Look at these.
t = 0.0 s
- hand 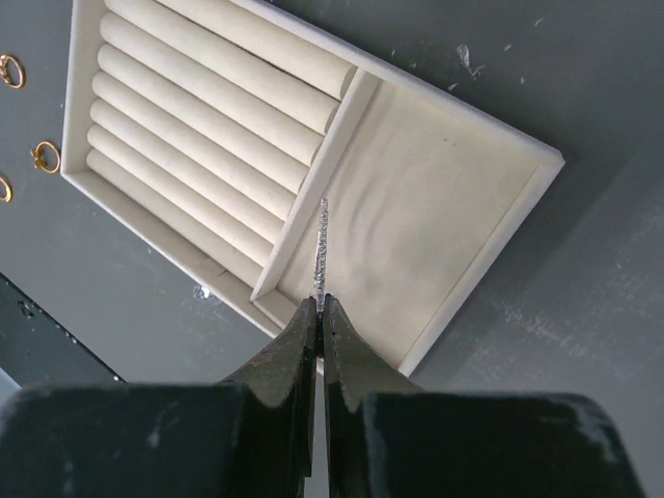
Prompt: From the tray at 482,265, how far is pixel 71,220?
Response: Approx. 29.4 centimeters

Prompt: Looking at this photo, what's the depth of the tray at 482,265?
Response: Approx. 14.9 centimeters

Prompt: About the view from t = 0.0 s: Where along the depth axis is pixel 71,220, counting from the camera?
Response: Approx. 30.1 centimeters

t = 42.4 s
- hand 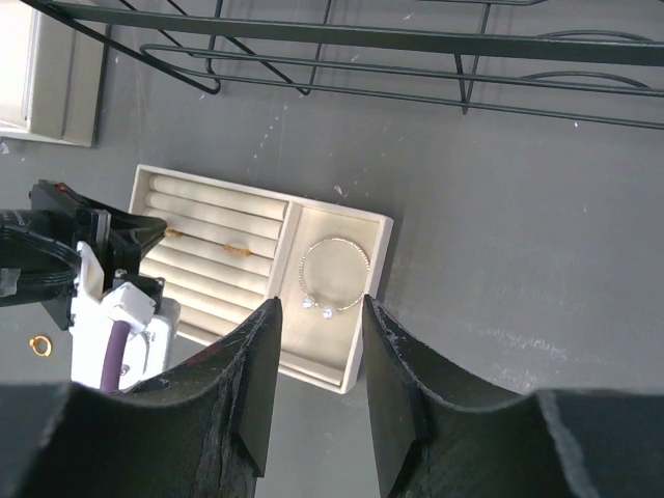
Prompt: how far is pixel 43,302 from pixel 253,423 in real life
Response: Approx. 23.4 centimeters

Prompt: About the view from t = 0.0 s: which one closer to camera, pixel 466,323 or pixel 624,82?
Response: Pixel 624,82

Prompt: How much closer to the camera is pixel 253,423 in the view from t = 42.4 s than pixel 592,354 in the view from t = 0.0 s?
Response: 7.5 centimeters

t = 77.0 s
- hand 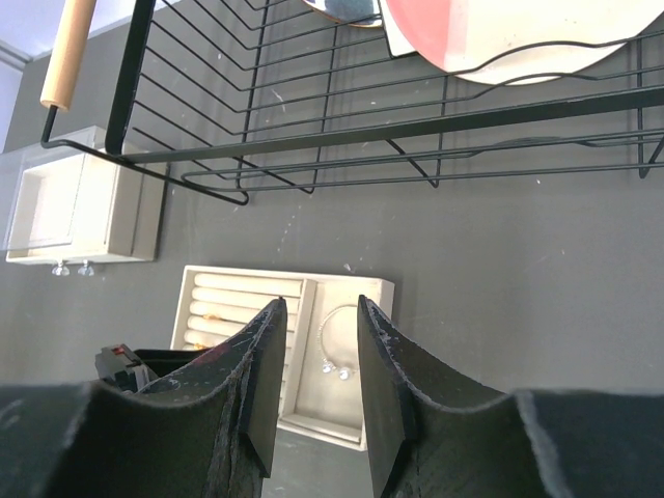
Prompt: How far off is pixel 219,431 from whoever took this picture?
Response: Approx. 5.6 centimeters

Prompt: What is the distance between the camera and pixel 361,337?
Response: Approx. 13.1 centimeters

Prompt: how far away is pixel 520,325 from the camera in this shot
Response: Approx. 29.7 centimeters

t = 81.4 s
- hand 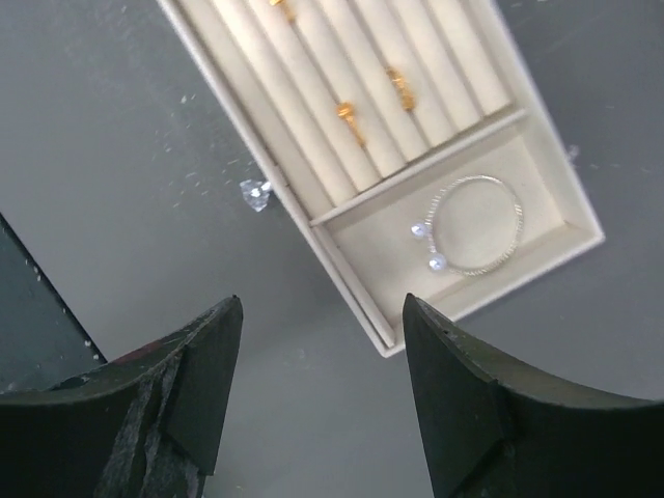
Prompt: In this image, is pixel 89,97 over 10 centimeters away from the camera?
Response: Yes

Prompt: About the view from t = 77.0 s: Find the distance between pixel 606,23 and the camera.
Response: Approx. 28.3 centimeters

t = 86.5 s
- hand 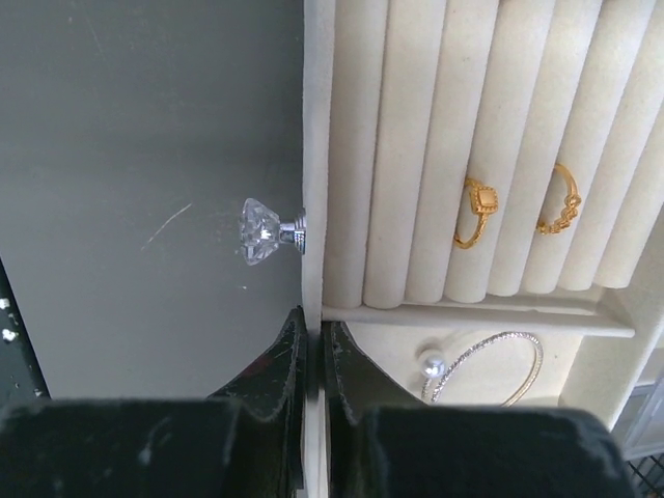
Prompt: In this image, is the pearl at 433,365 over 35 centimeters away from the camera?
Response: No

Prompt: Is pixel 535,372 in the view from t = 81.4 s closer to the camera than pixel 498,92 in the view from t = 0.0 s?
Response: Yes

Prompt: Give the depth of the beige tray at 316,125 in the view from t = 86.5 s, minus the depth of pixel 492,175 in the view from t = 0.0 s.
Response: -4.9 centimeters

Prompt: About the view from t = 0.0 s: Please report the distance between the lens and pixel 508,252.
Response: Approx. 16.9 centimeters

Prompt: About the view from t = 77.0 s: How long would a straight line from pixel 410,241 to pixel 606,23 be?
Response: Approx. 20.8 centimeters

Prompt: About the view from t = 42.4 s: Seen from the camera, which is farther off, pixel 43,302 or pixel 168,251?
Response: Pixel 168,251

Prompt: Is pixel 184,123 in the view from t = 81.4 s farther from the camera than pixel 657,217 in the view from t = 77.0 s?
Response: No

